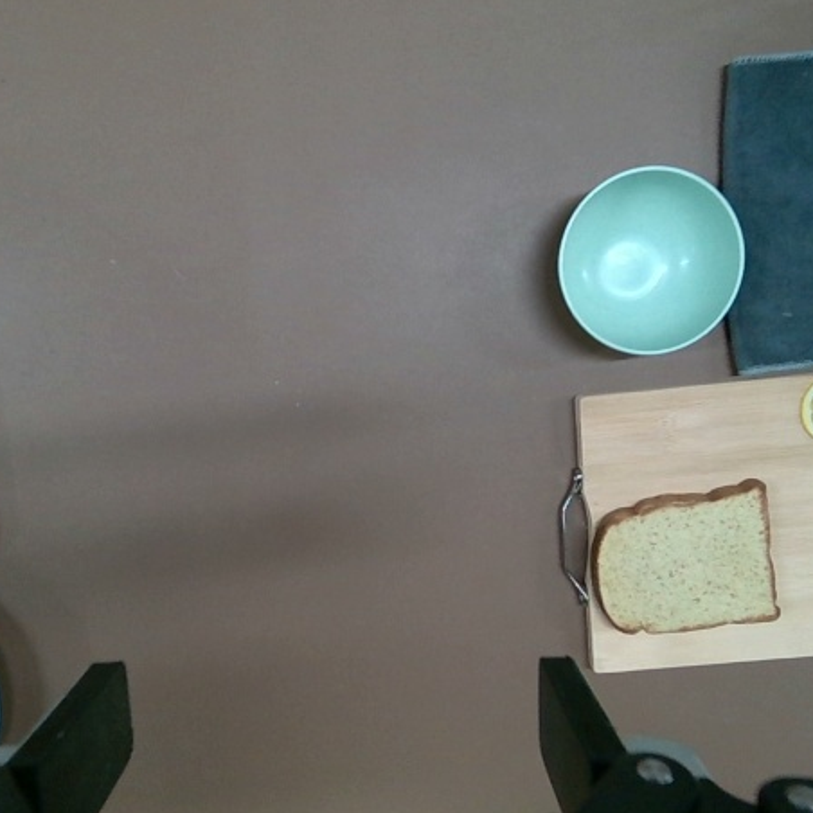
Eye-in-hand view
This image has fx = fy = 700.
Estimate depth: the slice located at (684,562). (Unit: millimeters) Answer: about 555 mm
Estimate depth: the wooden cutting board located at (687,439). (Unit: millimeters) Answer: about 558 mm
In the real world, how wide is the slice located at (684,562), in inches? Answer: about 5.5 in
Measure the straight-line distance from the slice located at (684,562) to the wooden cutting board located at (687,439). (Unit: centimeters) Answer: about 9.8 cm
